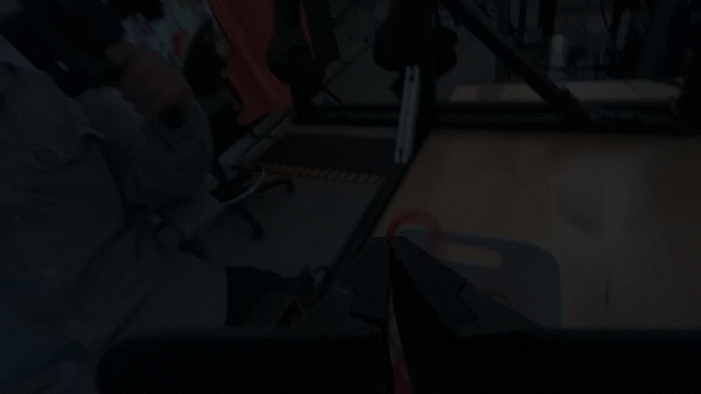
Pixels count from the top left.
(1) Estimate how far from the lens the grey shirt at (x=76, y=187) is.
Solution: approx. 46.5 cm
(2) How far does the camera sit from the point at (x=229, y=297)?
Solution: approx. 60.2 cm
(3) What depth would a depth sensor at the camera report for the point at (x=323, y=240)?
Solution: approx. 165.0 cm
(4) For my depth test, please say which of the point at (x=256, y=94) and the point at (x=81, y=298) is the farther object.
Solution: the point at (x=256, y=94)
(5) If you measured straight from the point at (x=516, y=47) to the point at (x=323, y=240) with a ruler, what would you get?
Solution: approx. 128.4 cm
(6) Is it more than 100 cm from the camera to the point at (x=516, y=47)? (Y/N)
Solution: N
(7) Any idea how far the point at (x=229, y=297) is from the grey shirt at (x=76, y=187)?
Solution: approx. 27.6 cm
